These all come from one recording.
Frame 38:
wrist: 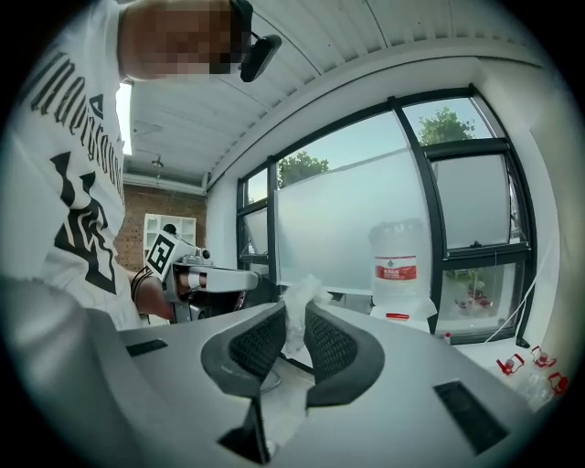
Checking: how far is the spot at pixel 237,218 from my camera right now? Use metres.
Roughly 2.43 m.
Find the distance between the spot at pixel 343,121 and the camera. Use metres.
Roughly 1.24 m.
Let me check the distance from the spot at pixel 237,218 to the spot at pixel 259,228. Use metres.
Roughly 0.61 m.
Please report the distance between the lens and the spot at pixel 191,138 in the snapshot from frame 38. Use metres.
Roughly 1.54 m.
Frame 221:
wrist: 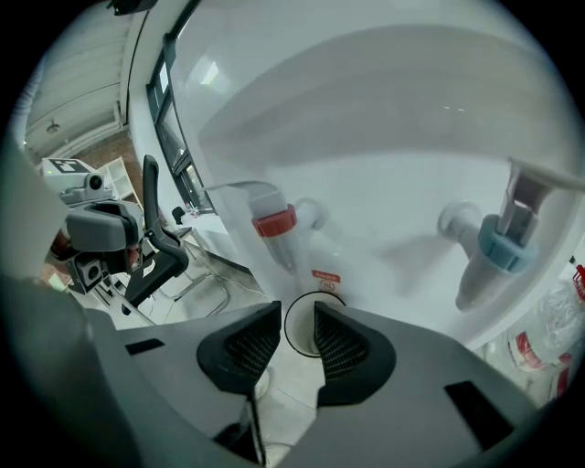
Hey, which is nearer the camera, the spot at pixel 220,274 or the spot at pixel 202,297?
The spot at pixel 202,297.
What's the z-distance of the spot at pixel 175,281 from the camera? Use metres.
Roughly 1.09 m.
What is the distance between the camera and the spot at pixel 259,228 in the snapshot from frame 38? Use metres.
Roughly 2.13 m.
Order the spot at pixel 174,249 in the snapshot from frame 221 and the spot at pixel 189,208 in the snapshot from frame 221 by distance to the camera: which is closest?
The spot at pixel 174,249 in the snapshot from frame 221.
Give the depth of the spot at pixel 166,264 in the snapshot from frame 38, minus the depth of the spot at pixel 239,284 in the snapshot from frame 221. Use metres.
-0.80 m.
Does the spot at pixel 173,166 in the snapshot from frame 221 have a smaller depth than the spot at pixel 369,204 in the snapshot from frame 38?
No.
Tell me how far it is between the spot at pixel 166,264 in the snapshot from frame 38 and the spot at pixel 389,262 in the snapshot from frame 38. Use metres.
Roughly 0.71 m.
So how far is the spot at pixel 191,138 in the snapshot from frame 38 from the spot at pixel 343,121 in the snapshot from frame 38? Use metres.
Roughly 2.12 m.
